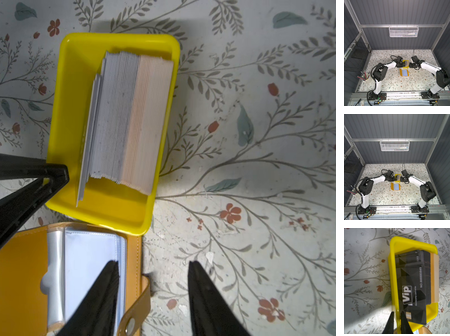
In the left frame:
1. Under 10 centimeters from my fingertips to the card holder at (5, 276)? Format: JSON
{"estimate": false}
